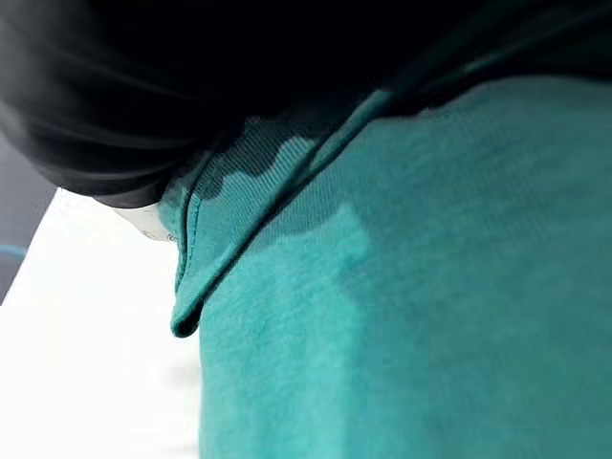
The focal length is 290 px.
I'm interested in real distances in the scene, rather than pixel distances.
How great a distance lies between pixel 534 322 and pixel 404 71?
0.055m

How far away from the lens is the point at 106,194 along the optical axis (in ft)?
0.284

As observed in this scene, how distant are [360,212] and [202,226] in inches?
1.80

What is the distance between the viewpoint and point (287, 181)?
7.0cm

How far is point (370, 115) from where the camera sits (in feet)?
0.220

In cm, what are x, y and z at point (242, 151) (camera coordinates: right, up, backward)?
(-1.5, 2.3, -7.5)

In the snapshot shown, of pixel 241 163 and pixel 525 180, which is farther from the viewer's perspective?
pixel 241 163

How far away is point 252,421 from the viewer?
0.072 m

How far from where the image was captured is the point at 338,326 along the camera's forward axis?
0.065 m

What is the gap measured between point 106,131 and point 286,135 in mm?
42

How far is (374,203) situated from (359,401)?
42mm

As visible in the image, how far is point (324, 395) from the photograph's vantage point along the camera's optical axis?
0.063 metres

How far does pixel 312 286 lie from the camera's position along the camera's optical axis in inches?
2.74

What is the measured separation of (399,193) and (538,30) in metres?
0.041

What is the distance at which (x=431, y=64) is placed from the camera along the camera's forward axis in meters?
0.061

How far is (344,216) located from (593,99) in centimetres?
5.1

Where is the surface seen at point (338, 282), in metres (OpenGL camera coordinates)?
(0.009, -0.010, -0.066)

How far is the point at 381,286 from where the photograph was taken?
6.1 cm

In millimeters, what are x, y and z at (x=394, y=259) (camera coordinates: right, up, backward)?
(20, -4, -61)
